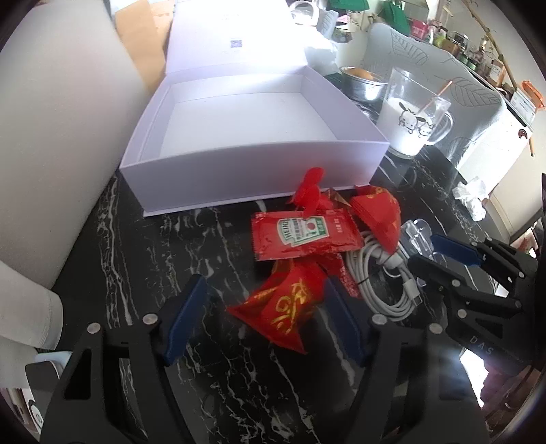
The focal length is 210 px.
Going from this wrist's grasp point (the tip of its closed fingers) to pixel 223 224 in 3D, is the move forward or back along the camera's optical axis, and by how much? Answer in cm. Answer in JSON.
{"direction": "forward", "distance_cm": 3.9}

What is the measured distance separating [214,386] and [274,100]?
350mm

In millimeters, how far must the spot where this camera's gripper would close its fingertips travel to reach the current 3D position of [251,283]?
20

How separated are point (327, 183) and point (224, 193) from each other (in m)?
0.094

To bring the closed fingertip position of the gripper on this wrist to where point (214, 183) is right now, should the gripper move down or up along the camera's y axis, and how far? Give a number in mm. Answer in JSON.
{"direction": "up", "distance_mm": 62}

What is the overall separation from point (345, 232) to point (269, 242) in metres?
0.054

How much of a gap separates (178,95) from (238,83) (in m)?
0.097

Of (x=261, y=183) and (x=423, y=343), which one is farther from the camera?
(x=261, y=183)

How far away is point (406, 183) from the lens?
0.212 metres

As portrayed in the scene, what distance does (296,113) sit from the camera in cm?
26.9

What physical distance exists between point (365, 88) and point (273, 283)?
1.196 feet

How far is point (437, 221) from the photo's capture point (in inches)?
7.23

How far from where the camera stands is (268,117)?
0.256 meters

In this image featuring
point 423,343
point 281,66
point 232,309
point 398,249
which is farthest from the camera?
point 281,66

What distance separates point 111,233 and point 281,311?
165 mm

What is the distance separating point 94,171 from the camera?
0.542 feet

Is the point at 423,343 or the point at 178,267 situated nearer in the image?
the point at 423,343

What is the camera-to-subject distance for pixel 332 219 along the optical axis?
145mm

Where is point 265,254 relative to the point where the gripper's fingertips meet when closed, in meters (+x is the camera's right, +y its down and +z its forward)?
(0.000, -0.013, 0.001)

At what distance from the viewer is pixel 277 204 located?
0.600 ft

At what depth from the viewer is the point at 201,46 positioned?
0.778 feet

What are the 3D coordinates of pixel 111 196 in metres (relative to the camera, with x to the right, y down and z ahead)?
(-0.166, -0.025, 0.180)

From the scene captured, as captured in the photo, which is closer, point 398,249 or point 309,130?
point 398,249

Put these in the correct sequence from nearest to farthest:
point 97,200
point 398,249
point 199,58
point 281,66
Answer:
point 398,249, point 97,200, point 199,58, point 281,66

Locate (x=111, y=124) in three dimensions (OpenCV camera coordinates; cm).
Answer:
(-18.8, -11.6, 18.4)

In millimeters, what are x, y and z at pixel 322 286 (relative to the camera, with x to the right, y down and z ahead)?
(36, 42, 125)

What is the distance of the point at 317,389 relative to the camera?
0.103m
